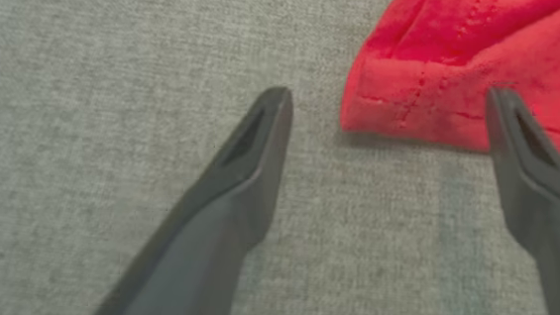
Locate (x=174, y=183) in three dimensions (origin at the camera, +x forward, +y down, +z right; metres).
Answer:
(0.115, 0.005, -0.022)

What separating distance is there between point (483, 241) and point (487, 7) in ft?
0.194

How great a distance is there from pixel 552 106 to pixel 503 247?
0.127 ft

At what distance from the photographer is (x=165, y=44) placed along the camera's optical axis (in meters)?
0.126

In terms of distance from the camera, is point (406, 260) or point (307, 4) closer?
point (406, 260)

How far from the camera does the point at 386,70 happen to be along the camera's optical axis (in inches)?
4.13

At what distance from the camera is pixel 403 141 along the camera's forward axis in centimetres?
11.9

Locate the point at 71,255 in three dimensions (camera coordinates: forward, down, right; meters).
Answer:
(0.110, 0.019, -0.041)

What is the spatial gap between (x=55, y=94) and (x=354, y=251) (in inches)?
3.05

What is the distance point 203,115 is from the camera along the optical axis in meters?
0.120

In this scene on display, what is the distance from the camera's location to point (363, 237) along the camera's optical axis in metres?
0.112

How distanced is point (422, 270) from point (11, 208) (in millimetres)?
88

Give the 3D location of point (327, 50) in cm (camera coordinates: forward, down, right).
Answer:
(12.7, -2.9, 1.2)

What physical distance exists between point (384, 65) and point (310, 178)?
31mm

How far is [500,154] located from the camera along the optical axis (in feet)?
0.287

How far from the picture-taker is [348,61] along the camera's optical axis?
0.413 feet

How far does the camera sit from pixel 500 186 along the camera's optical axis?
0.088 m

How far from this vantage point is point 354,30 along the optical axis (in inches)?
5.12
